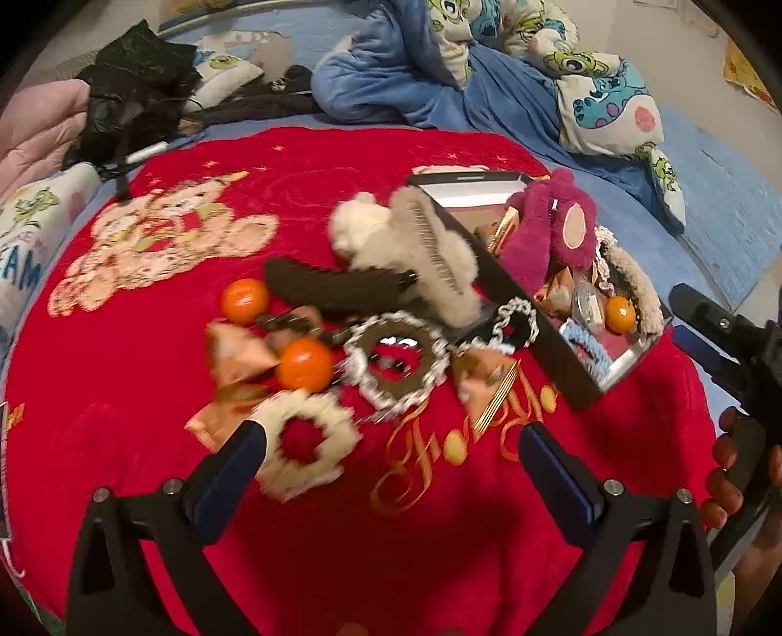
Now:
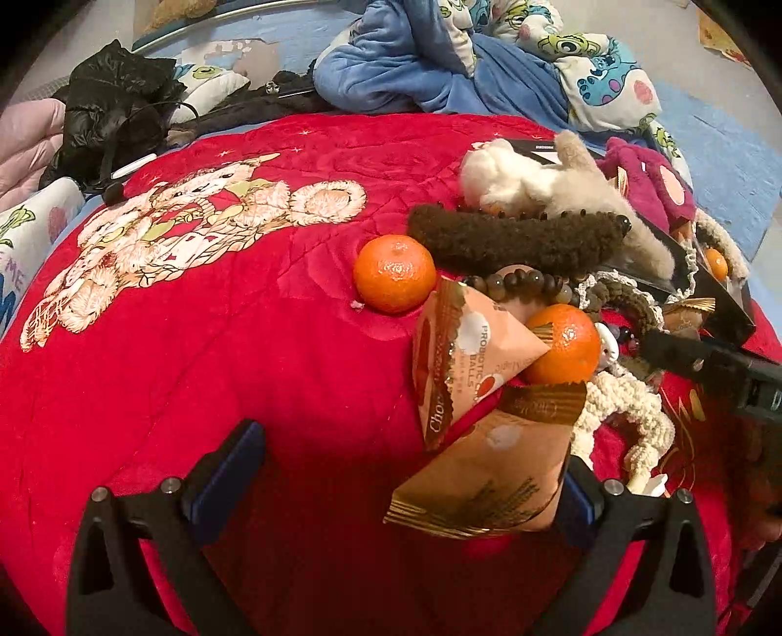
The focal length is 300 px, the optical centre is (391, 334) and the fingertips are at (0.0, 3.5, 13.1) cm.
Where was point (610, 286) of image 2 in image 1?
[393, 325]
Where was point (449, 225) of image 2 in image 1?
[278, 275]
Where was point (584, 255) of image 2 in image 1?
[358, 303]
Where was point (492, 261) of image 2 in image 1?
[295, 301]
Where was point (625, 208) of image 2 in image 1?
[424, 262]
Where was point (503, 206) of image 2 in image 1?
[342, 253]
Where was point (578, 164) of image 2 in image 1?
[399, 221]
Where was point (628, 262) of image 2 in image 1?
[422, 307]
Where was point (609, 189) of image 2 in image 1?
[412, 245]
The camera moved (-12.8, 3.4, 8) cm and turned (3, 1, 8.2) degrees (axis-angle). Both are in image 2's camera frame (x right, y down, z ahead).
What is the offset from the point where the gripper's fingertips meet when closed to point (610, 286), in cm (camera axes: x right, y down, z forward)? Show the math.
Match in image 1: (393, 325)
Lens distortion: too large to triangulate
Depth by eye ≈ 13.9 cm
Right of the camera ≈ 12.7 cm
Down from the camera ≈ -2.8 cm
Offset = (right, down, depth) - fingertips = (12.7, -2.8, 13.9) - (0.0, 3.5, 13.1) = (12.7, -6.3, 0.8) cm
Between the fingers? no
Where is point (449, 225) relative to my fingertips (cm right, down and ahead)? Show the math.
Match in image 1: (278, 275)
Lens distortion: too large to triangulate
Depth by eye ≈ 14.6 cm
Right of the camera ≈ 3.0 cm
Down from the camera ≈ -5.6 cm
Offset = (right, down, depth) - fingertips = (3.0, -5.6, 14.6) - (0.0, 3.5, 13.1) = (3.0, -9.1, 1.5) cm
Between the fingers? no
